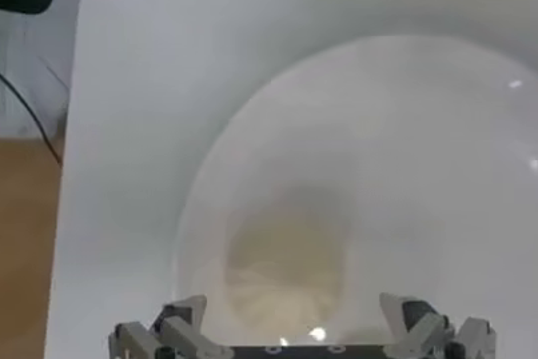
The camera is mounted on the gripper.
> The baozi: how wide?
(A) 3.6 cm
(B) 7.8 cm
(B)
> From where this photo was taken, how far away is the baozi?
(A) 29.0 cm
(B) 62.5 cm
(C) 134.6 cm
(A)
> what is distance between the baozi @ (285, 263) and the plate @ (445, 191)
(A) 7.8 cm
(B) 19.2 cm
(C) 12.2 cm
(D) 5.0 cm
(C)
